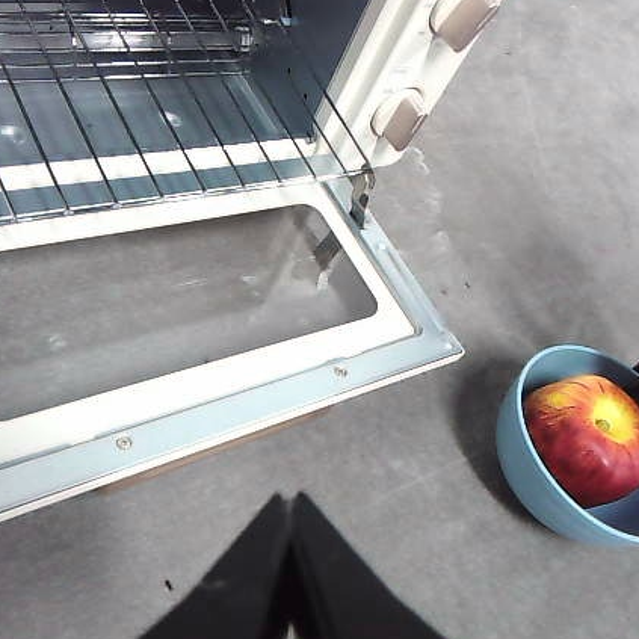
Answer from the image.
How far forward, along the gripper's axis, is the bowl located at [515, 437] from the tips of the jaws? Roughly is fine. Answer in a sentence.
The approach depth from the fingertips to the bowl located at [515, 437] is about 24 cm.

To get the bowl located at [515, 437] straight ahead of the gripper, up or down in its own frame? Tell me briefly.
You'd move down.

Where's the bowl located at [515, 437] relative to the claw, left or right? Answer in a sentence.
Measured against the claw, the bowl located at [515, 437] lies right.

